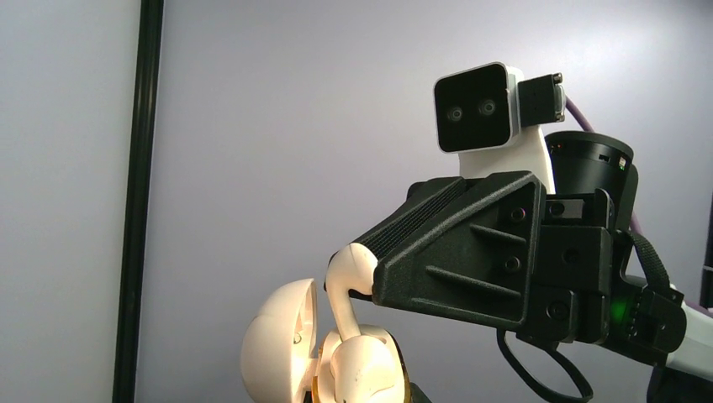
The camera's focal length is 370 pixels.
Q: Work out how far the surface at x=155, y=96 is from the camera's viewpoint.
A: The distance between the lens and the surface at x=155, y=96 is 29.8 inches.
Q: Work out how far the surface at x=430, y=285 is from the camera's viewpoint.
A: The distance between the lens and the surface at x=430, y=285 is 4.7 inches.
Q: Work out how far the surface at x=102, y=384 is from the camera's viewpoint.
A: The distance between the lens and the surface at x=102, y=384 is 28.8 inches.
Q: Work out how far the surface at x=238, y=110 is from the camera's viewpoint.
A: The distance between the lens and the surface at x=238, y=110 is 28.1 inches.
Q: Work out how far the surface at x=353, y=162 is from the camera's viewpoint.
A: The distance between the lens and the surface at x=353, y=162 is 25.9 inches.
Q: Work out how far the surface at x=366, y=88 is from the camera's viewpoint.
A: The distance between the lens and the surface at x=366, y=88 is 25.7 inches.
